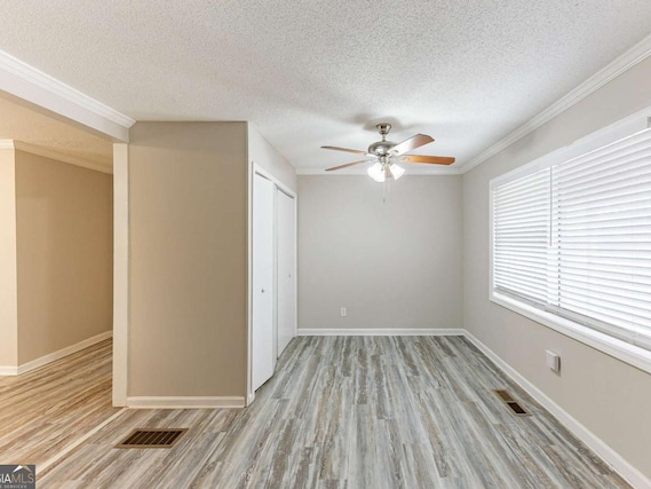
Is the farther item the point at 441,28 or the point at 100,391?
the point at 100,391

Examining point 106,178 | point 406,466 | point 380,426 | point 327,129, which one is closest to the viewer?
point 406,466

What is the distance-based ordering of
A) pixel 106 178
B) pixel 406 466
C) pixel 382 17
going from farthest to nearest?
pixel 106 178 → pixel 406 466 → pixel 382 17

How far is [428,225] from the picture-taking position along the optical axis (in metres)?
5.01

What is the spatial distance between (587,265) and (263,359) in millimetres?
2886

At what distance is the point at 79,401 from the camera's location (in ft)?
9.86

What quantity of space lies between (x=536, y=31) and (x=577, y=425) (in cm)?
261

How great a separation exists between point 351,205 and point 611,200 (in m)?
3.28

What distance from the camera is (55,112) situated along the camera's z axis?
7.63ft

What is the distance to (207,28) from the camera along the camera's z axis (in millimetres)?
1669

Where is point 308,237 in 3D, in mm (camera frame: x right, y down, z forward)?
(-259, -104, 5054)

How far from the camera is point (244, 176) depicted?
2.93 metres

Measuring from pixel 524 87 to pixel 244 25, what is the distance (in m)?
1.94

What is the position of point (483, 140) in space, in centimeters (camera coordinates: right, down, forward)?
(173, -114, 358)

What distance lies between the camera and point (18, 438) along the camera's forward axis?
244 cm

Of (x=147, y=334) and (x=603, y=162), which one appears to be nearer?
(x=603, y=162)

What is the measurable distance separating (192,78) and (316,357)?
10.7 ft

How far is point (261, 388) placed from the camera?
3.24m

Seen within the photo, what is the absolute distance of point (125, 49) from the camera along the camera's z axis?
73.6 inches

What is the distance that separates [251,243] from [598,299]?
2.69 m

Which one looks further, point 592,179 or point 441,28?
point 592,179

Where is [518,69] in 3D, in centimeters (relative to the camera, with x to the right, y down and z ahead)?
(122, -110, 206)

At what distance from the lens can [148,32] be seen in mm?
1711
